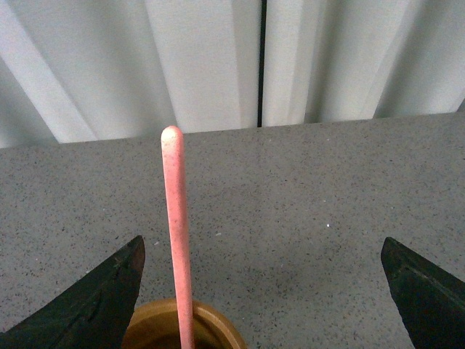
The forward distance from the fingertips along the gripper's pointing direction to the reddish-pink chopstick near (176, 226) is 0.01 m.
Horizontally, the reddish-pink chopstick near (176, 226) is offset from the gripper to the left.
